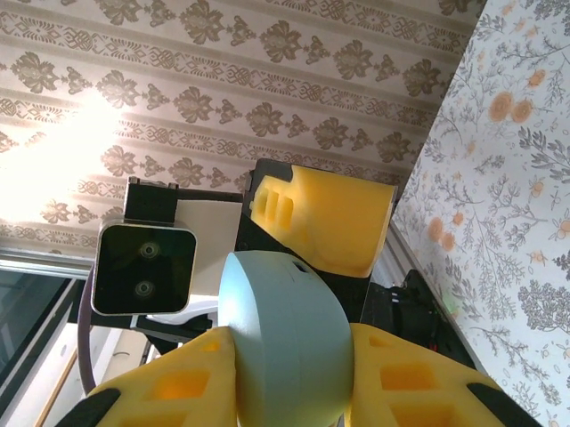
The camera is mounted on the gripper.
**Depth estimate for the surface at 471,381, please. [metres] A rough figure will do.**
About 0.06 metres from the camera.

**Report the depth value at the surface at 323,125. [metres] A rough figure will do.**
The surface at 323,125 sits about 0.69 metres away.

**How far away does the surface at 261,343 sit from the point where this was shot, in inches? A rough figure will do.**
Maybe 3 inches.

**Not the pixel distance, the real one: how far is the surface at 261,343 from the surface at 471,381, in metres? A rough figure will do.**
Straight line: 0.04 metres.

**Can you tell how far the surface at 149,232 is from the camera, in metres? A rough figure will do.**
Maybe 0.15 metres.

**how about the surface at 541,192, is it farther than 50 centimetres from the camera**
Nope

